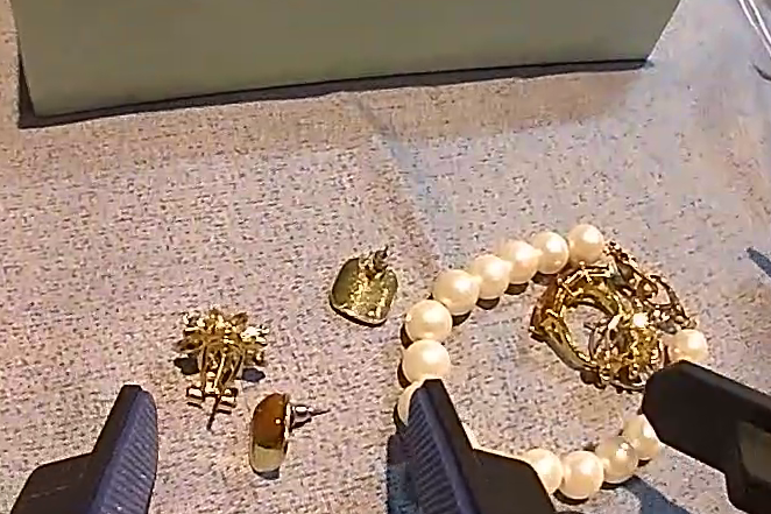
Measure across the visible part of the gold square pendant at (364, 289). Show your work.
Physical size ~ 1.6 cm
Opposite edges: (352, 322), (379, 250)
Size in pixels = sqrt((379 - 352)**2 + (322 - 250)**2) = 77 px
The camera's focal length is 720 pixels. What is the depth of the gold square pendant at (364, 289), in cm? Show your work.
Depth = focal length * physical size / size in pixels = 720 * 1.6 / 77 = 15.0 cm
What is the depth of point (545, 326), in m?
0.149
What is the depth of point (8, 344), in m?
0.134
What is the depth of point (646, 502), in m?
0.127
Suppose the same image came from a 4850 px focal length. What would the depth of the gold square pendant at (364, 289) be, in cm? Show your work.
Depth = focal length * physical size / size in pixels = 4850 * 1.6 / 77 = 100.8 cm
